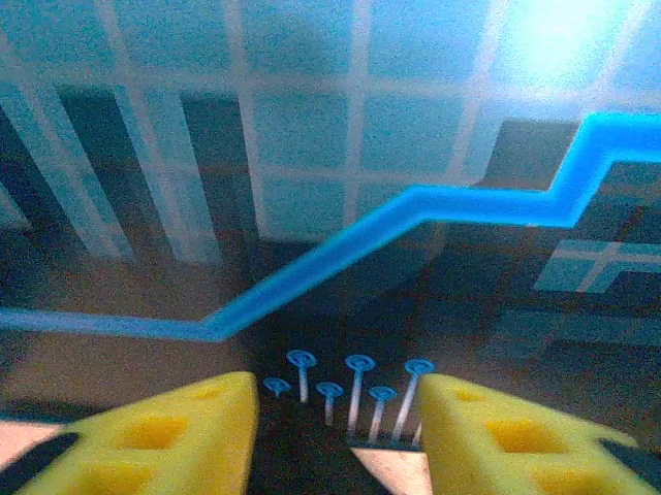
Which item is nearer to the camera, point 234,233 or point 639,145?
point 639,145

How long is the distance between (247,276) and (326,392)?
12.7cm

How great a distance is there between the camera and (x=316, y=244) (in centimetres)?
18.0

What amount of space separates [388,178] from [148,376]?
23.4cm

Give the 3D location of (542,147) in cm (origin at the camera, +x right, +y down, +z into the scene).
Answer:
(7.4, -3.4, 13.8)

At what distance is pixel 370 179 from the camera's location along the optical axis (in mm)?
153

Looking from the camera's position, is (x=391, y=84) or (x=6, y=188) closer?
(x=391, y=84)

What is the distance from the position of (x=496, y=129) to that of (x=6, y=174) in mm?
191

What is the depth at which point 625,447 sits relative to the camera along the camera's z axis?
2.38 inches

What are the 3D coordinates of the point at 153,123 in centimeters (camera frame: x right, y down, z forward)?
(-6.3, -4.4, 14.2)

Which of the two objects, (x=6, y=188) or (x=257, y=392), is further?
(x=257, y=392)

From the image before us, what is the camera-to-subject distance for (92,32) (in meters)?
0.121

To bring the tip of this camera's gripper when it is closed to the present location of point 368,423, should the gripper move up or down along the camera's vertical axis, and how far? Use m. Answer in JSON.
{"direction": "down", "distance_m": 0.104}

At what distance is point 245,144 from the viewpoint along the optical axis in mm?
146

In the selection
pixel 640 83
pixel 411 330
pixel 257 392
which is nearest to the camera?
pixel 640 83

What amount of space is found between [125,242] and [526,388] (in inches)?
9.88

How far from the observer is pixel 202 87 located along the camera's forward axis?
131 millimetres

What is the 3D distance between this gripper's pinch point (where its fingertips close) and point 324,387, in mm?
194

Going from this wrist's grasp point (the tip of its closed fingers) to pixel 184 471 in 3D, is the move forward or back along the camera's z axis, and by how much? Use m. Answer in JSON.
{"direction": "back", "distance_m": 0.036}

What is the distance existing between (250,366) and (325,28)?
0.211 meters

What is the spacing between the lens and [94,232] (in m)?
0.183

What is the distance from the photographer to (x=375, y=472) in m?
0.314

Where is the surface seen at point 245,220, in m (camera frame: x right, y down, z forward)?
(-0.036, -0.011, 0.172)

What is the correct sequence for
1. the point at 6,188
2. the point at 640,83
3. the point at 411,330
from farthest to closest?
the point at 411,330, the point at 6,188, the point at 640,83

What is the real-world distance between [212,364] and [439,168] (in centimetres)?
19.9

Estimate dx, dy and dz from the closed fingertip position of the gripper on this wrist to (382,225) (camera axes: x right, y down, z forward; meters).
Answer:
(0.021, -0.043, 0.075)

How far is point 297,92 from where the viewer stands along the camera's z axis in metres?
0.130
